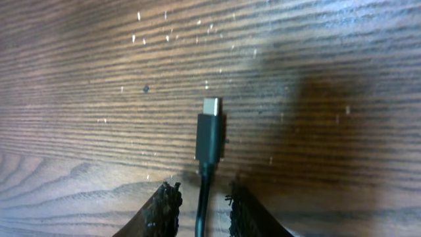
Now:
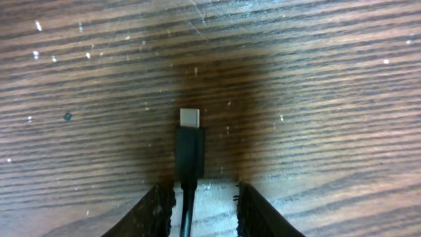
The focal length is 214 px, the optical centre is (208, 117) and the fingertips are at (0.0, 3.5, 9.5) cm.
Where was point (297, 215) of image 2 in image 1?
out of view
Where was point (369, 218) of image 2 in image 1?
out of view
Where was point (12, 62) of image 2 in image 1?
[119, 44]
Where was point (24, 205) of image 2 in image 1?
[108, 158]
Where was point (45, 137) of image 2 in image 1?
[129, 105]
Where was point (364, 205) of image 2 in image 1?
out of view
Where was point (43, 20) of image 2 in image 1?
[142, 11]
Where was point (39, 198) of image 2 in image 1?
[117, 155]
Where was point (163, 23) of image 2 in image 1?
[230, 7]
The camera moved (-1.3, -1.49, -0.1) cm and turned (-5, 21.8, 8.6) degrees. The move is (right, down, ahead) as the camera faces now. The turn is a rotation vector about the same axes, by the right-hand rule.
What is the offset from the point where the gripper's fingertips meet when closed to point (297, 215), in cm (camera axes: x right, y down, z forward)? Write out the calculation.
In image 1: out of view, so can't triangulate
Depth by eye ≈ 10.0 cm
Right of the camera = (x - centre x) × depth / focal length = (297 - 208) × 10.0 / 214 = 4.2 cm
Down from the camera = (y - centre y) × depth / focal length = (215 - 117) × 10.0 / 214 = 4.6 cm
From the fingertips = (right, down, depth) - fingertips = (4.2, 4.6, 10.0) - (0.0, 3.5, 9.5) = (4.2, 1.1, 0.5) cm
Between the fingers? maybe
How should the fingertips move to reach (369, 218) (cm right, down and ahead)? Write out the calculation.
In image 1: out of view, so can't triangulate
Depth by eye ≈ 10.0 cm
Right of the camera = (x - centre x) × depth / focal length = (369 - 208) × 10.0 / 214 = 7.5 cm
Down from the camera = (y - centre y) × depth / focal length = (218 - 117) × 10.0 / 214 = 4.7 cm
From the fingertips = (right, down, depth) - fingertips = (7.5, 4.7, 10.0) - (0.0, 3.5, 9.5) = (7.5, 1.2, 0.5) cm
Between the fingers? no
